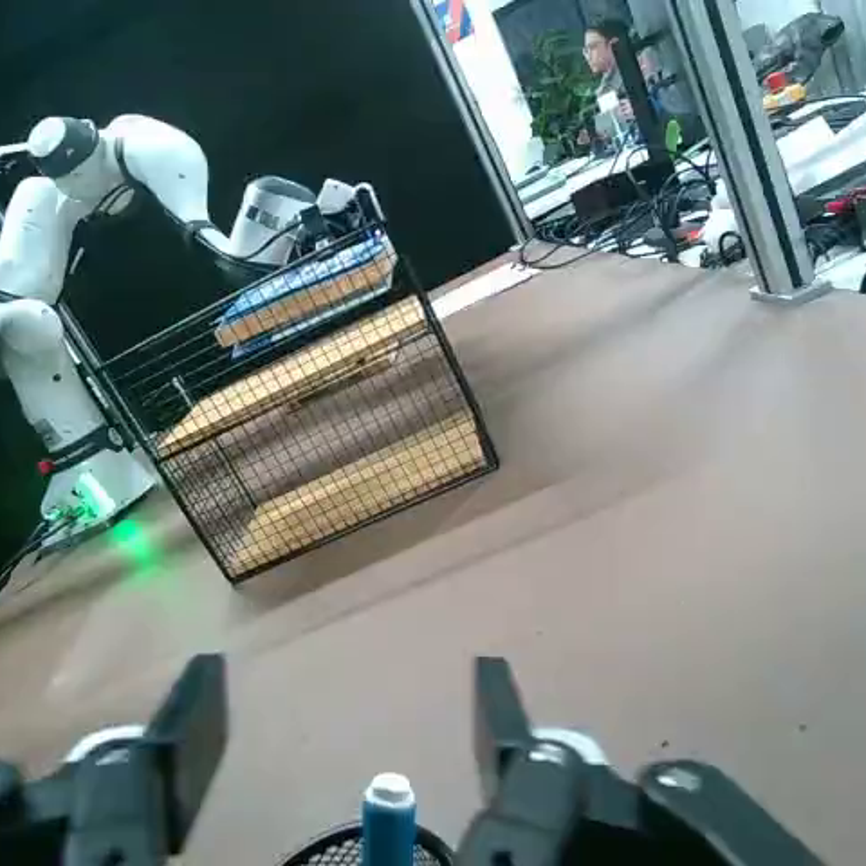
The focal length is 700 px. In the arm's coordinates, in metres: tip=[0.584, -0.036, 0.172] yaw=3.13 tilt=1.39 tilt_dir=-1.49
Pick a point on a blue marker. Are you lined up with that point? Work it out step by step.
Blue marker: pixel (388, 800)
Where the gripper would land if lowered straight down: (420, 790)
Offset right in the picture ≈ -0.007 m
Offset up in the picture ≈ -0.002 m
Picture right, in the arm's axes = (cos(yaw), sin(yaw)) = (cos(3.13), sin(3.13)) = (-1.000, 0.012)
Picture up, in the arm's axes = (-sin(yaw), cos(yaw)) = (-0.012, -1.000)
Move = offset right × picture right + offset up × picture up = -0.007 × (-1.000, 0.012) + (-0.002) × (-0.012, -1.000) = (0.007, 0.002) m
Target = tip + move = (0.584, -0.036) + (0.007, 0.002) = (0.591, -0.034) m
Length of the move = √(0.007² + 0.002²) = 0.007 m
Lined up (within 0.02 m)? 0.007 < 0.02, so yes
